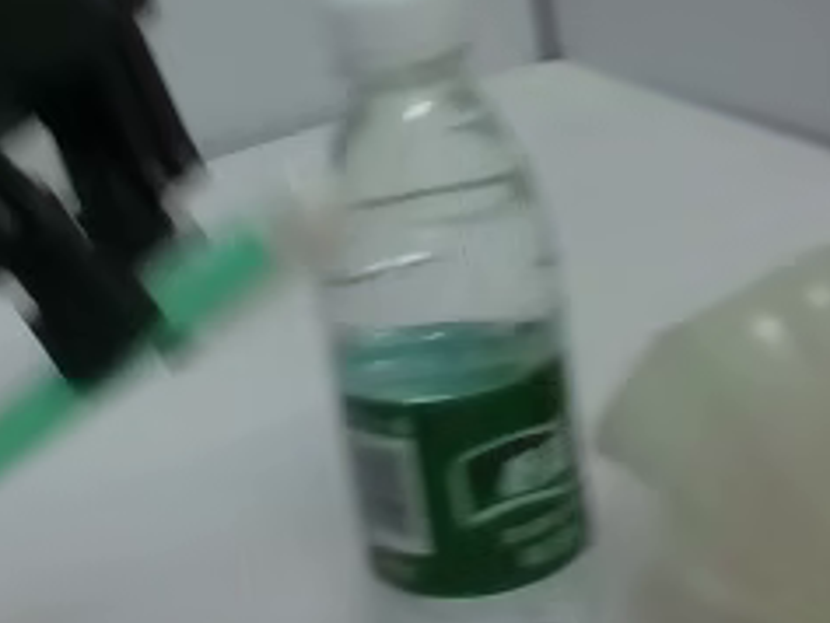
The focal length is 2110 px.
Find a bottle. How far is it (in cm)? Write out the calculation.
Pixel: (439, 281)
Endpoints: (335, 340), (561, 311)
Apparent span = sqrt((561 - 335)**2 + (340 - 311)**2) = 228 px
Physical span ~ 5.5 cm
Depth = focal length * physical span / apparent span = 2110 * 5.5 / 228 = 50.9 cm
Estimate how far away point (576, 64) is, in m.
1.022
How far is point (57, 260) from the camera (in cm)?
39.2
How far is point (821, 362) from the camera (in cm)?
59.1
